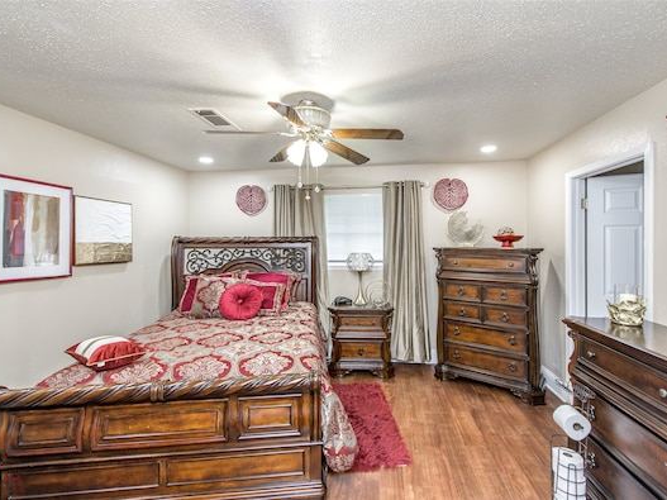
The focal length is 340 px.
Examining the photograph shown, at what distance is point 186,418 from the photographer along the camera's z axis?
1.86m

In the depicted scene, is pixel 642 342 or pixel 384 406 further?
pixel 384 406

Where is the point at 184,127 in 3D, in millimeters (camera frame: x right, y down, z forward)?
(-1195, -991, 2829)

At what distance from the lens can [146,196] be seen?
3829 mm

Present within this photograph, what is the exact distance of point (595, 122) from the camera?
2.52 metres

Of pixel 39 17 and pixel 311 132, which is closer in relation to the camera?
pixel 39 17

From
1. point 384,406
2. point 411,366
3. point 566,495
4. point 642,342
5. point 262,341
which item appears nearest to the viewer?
point 642,342

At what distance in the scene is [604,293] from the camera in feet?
9.34

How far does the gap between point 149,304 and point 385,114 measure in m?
3.17

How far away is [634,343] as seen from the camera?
1421 mm

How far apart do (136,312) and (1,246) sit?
1445mm

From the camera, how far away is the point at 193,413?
1862mm

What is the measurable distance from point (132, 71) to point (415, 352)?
367cm

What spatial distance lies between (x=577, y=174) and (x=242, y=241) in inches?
134

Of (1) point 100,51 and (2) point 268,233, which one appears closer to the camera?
(1) point 100,51

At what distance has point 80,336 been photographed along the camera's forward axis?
298 centimetres

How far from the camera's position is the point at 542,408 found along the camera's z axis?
2950 mm

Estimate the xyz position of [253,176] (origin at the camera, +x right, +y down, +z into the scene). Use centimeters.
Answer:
(-102, -95, 449)

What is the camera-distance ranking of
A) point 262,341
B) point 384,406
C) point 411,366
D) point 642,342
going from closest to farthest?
1. point 642,342
2. point 262,341
3. point 384,406
4. point 411,366

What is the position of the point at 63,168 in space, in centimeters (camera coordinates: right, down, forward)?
(-215, -65, 287)

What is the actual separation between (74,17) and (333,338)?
3245 mm

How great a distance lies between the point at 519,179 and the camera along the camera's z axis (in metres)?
3.94

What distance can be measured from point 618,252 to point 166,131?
3.96m
